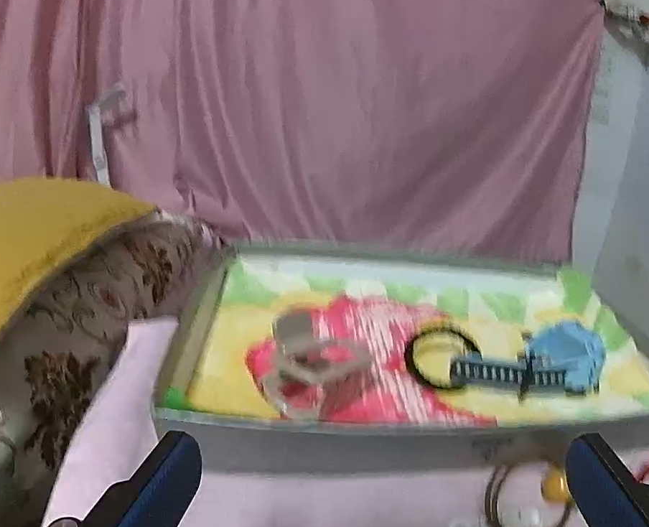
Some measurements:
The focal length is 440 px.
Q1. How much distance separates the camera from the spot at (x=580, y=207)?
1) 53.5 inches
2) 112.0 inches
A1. 1

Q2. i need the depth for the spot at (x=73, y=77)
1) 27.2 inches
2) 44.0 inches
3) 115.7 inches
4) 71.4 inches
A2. 2

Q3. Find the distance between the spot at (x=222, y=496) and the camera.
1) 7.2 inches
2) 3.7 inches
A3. 1

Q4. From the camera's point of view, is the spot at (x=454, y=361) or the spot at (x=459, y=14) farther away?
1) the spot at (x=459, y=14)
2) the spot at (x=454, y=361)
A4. 1

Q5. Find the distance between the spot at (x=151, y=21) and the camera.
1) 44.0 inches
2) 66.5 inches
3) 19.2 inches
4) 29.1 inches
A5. 1

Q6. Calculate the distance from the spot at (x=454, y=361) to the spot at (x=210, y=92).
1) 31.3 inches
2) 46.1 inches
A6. 2

